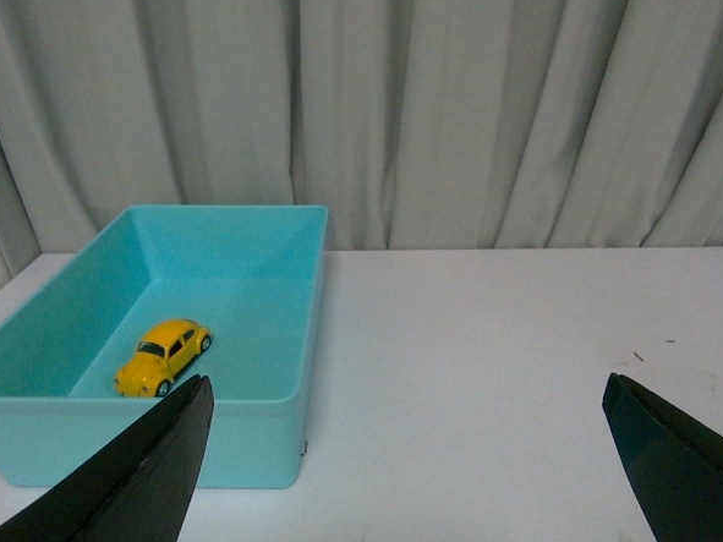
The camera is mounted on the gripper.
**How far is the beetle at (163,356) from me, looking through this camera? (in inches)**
About 16.5 in.

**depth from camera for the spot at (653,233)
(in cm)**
Somewhere near 62.5 cm.

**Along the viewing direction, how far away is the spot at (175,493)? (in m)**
0.084 m.

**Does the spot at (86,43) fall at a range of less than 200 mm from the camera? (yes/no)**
no

